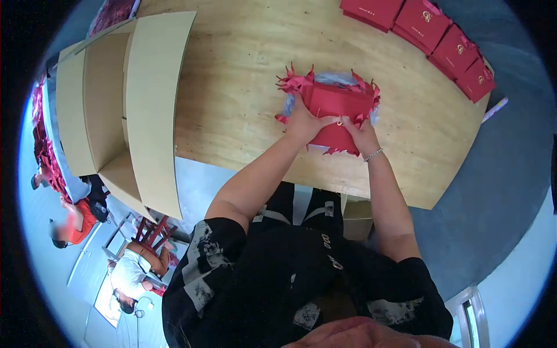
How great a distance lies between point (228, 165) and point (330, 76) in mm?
469

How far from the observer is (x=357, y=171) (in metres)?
0.631

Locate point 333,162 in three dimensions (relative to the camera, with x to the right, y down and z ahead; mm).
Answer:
(142, -43, 628)

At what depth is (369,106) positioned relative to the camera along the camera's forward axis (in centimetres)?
38.6

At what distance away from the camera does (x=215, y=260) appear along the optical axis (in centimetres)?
18.6

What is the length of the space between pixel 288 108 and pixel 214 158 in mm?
340

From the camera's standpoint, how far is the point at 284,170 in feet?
1.232

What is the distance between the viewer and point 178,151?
61.7cm

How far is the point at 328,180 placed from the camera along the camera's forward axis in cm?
67.1

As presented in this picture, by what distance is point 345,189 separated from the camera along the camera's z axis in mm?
686

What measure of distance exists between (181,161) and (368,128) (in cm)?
137.4

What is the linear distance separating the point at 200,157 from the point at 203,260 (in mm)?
543

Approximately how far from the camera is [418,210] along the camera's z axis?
79.2 cm

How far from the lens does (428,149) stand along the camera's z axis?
1.810 feet

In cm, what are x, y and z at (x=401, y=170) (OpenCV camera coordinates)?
(42.5, -1.5, 61.2)

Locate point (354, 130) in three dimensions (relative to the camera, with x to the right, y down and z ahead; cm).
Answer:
(14.4, -10.4, 40.0)
